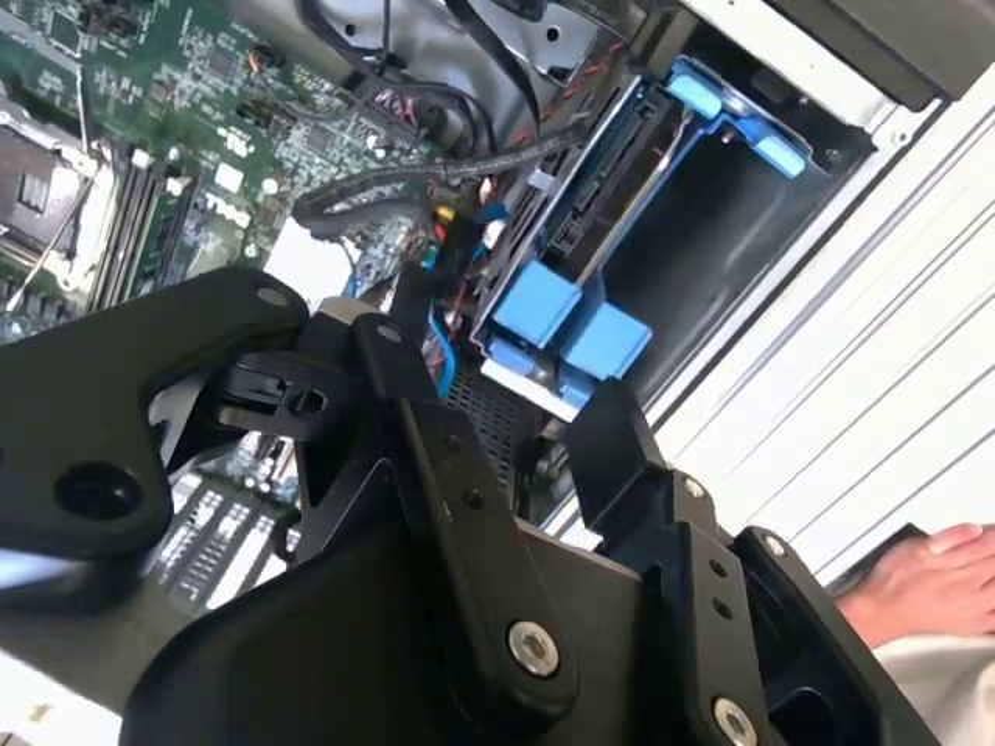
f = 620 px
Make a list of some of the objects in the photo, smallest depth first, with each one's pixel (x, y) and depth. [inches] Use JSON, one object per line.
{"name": "black cable", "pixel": [518, 76], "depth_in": 8.9}
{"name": "black cable", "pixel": [345, 48], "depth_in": 12.0}
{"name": "black cable", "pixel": [291, 108], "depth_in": 12.4}
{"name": "green motherboard", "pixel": [213, 160], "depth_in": 13.2}
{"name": "black cable", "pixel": [291, 518], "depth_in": 17.7}

